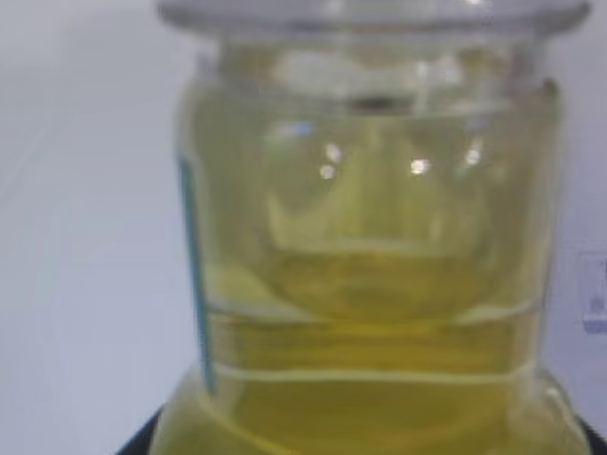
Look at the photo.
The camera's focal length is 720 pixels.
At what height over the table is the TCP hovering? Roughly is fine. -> approximately 14 cm
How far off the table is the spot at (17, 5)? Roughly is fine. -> approximately 0 cm
